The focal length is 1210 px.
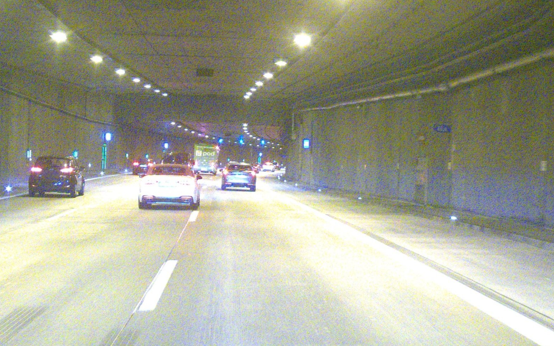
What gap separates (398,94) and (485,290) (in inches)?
1344

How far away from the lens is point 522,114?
2804 cm

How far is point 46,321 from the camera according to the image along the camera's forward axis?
11.5 meters

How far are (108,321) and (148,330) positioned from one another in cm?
59

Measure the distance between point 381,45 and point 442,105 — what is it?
443 cm

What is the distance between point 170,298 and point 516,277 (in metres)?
5.23

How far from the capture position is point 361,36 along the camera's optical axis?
3228 cm

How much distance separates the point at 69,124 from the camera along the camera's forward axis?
71.0 meters

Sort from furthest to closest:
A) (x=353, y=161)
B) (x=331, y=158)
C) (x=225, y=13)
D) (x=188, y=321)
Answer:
(x=331, y=158) > (x=353, y=161) > (x=225, y=13) > (x=188, y=321)

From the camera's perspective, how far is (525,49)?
26.4 metres

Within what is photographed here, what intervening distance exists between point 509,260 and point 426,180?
2184cm

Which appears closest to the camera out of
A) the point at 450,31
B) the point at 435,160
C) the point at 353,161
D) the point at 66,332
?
the point at 66,332

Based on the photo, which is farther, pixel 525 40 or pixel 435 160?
pixel 435 160

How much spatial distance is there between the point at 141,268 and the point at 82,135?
199ft

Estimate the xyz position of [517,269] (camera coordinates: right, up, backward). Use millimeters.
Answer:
(3519, -1403, -17717)

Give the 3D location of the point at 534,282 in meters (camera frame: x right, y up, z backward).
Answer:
(3.37, -1.42, -15.85)

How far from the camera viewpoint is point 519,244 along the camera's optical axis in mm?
23244

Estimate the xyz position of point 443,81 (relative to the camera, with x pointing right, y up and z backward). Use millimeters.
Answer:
(5014, 2737, -36476)

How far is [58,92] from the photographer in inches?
2587

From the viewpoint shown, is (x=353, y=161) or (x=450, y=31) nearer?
(x=450, y=31)

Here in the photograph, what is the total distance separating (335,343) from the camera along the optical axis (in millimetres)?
10332

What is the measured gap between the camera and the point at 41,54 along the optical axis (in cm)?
4636
